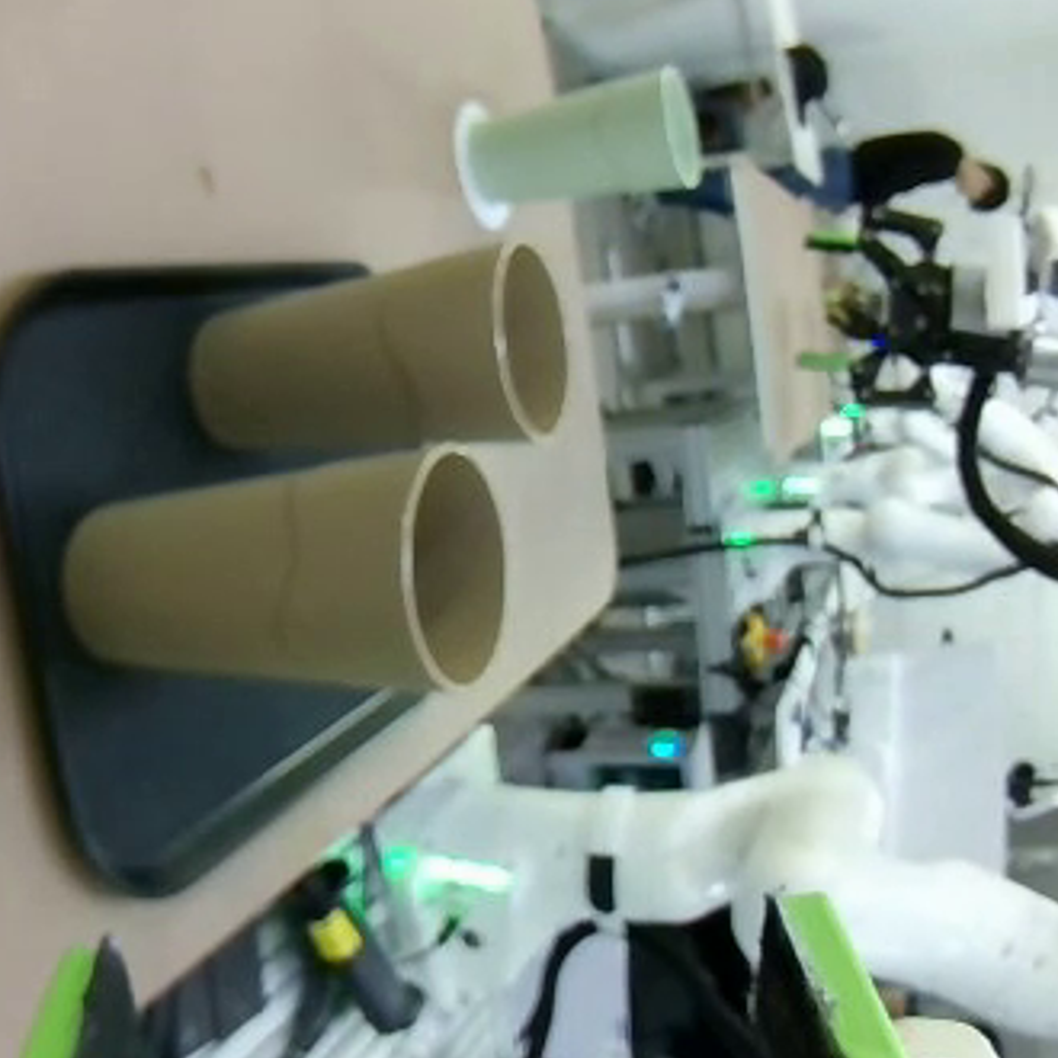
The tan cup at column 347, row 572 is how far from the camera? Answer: Approx. 37 centimeters.
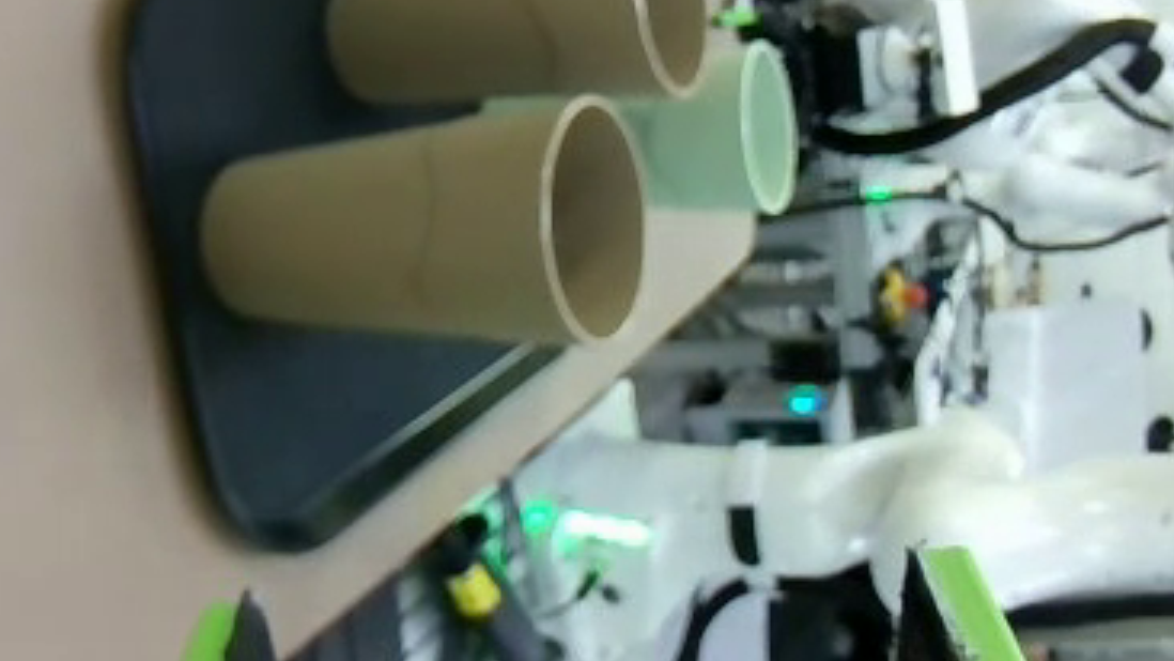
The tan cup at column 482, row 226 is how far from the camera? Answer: Approx. 37 centimeters.
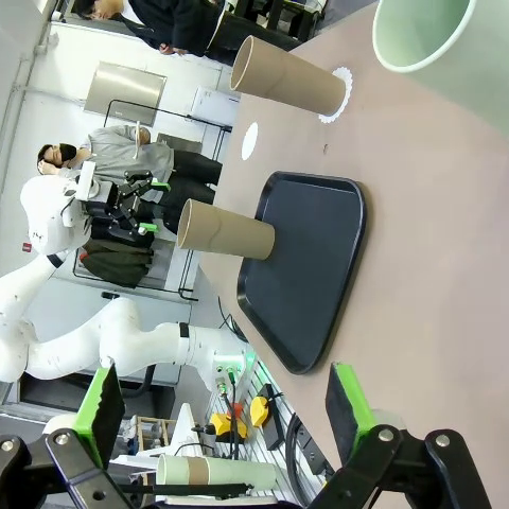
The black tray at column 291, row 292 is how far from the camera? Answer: Approx. 57 centimeters.
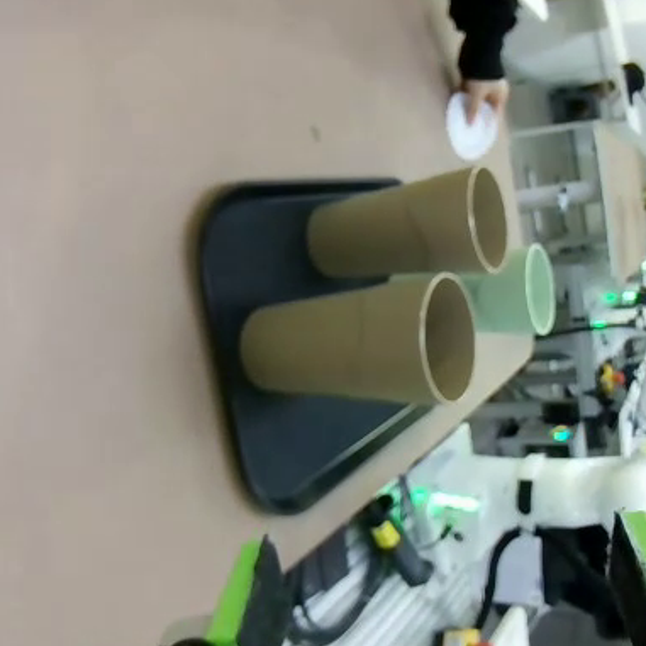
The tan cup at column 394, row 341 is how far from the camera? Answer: Approx. 37 centimeters.
